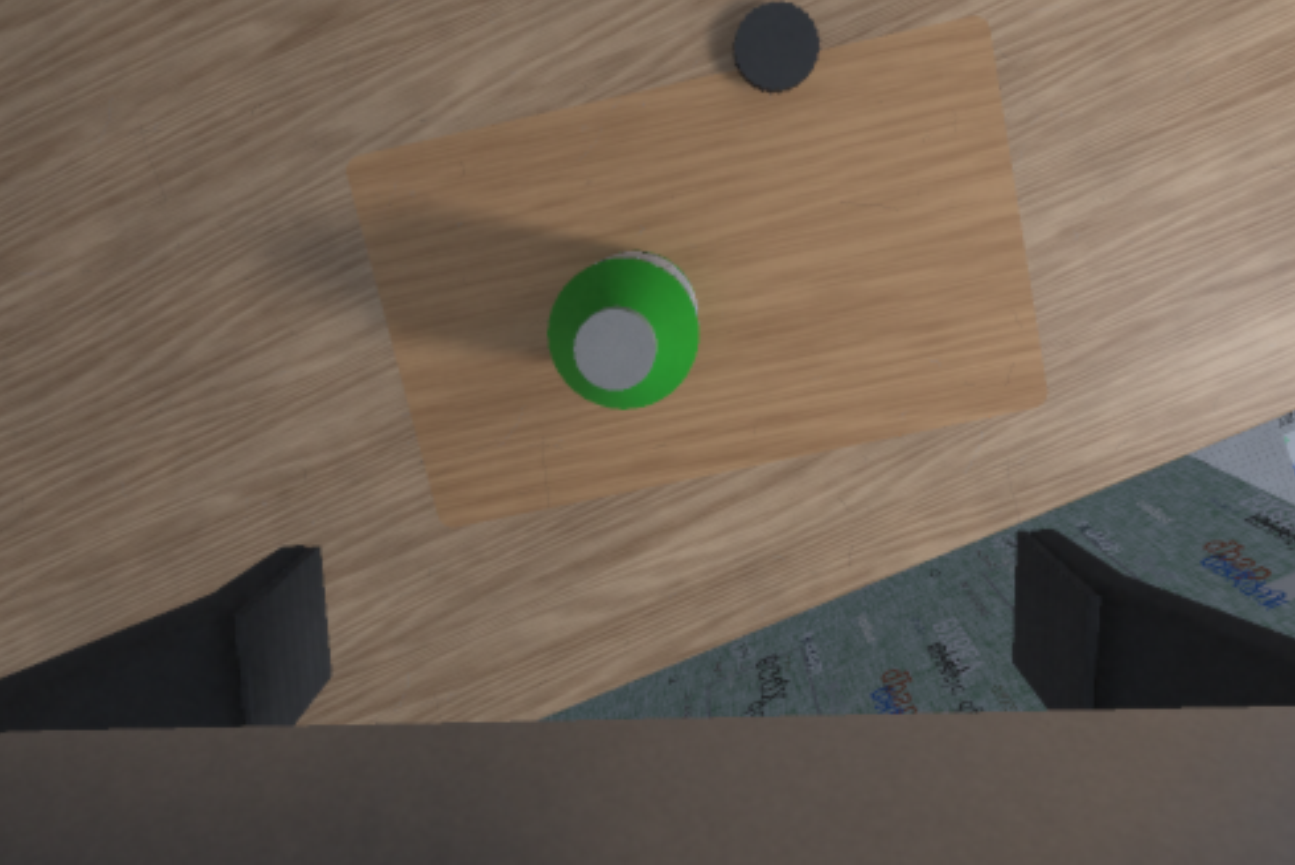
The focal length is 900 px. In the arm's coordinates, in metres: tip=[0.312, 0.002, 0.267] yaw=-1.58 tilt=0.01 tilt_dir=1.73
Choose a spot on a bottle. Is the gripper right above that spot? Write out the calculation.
Bottle: at (622, 331)
Spot straight below the gripper: (682, 354)
Offset right in the picture ~ -0.021 m
Offset up in the picture ~ 0.014 m
Picture right, in the arm's axes = (cos(yaw), sin(yaw)) = (cos(-1.58), sin(-1.58)) = (-0.009, -1.000)
Picture up, in the arm's axes = (-sin(yaw), cos(yaw)) = (1.000, -0.009)
Move = offset right * picture right + offset up * picture up = -0.021 * (-0.009, -1.000) + 0.014 * (1.000, -0.009) = (0.014, 0.021) m
New position = tip + move = (0.312, 0.002) + (0.014, 0.021) = (0.326, 0.023) m
Length of the move = sqrt(0.014**2 + 0.021**2) = 0.025 m
Lined up (within 0.02 m)? 0.025 >= 0.02, so no
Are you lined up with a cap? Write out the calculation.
Cap: at (775, 46)
Spot straight below the gripper: (682, 354)
Offset right in the picture ~ 0.048 m
Offset up in the picture ~ 0.134 m
Picture right, in the arm's axes = (cos(yaw), sin(yaw)) = (cos(-1.58), sin(-1.58)) = (-0.009, -1.000)
Picture up, in the arm's axes = (-sin(yaw), cos(yaw)) = (1.000, -0.009)
Move = offset right * picture right + offset up * picture up = 0.048 * (-0.009, -1.000) + 0.134 * (1.000, -0.009) = (0.134, -0.049) m
New position = tip + move = (0.312, 0.002) + (0.134, -0.049) = (0.446, -0.047) m
Length of the move = sqrt(0.134**2 + (-0.049)**2) = 0.143 m
Lined up (within 0.02 m)? 0.143 >= 0.02, so no
